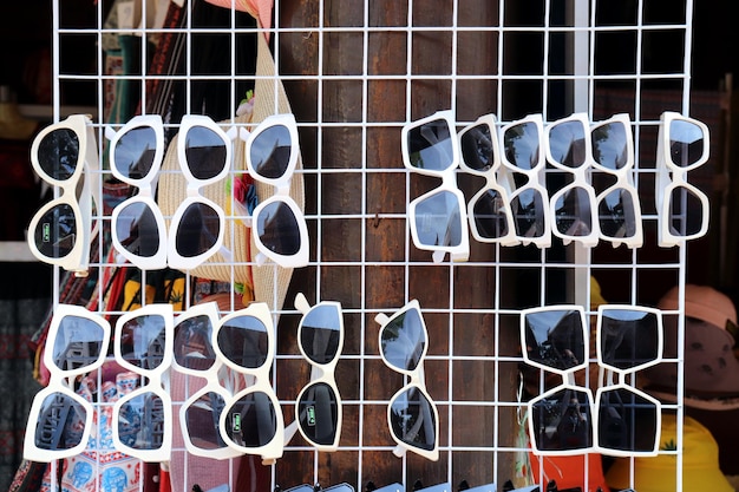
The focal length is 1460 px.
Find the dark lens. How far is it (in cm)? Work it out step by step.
Location: (413, 419)
Endpoints: (403, 391), (424, 448)
Size in the image = √((424 − 403)² + (448 − 391)²) = 61 px
True size ≈ 5.6 cm
Depth = focal length × true size / size in the image = 1460 × 5.6 / 61 = 134.0 cm
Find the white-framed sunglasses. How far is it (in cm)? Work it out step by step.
Location: (259, 397)
Endpoints: (243, 308), (263, 463)
Size in the image = √((263 − 243)² + (463 − 308)²) = 156 px
True size ≈ 14.2 cm
Depth = focal length × true size / size in the image = 1460 × 14.2 / 156 = 132.9 cm
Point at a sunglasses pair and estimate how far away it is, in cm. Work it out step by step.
Location: (69, 208)
Endpoints: (64, 268), (70, 116)
Size in the image = √((70 − 64)² + (268 − 116)²) = 152 px
True size ≈ 14.0 cm
Depth = focal length × true size / size in the image = 1460 × 14.0 / 152 = 134.5 cm
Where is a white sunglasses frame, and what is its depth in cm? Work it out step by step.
Location: (410, 384)
Endpoints: (400, 308), (419, 454)
Size in the image = √((419 − 400)² + (454 − 308)²) = 147 px
True size ≈ 13.5 cm
Depth = focal length × true size / size in the image = 1460 × 13.5 / 147 = 134.1 cm
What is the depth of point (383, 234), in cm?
139.5
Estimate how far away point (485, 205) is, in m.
1.335
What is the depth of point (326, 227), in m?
1.409
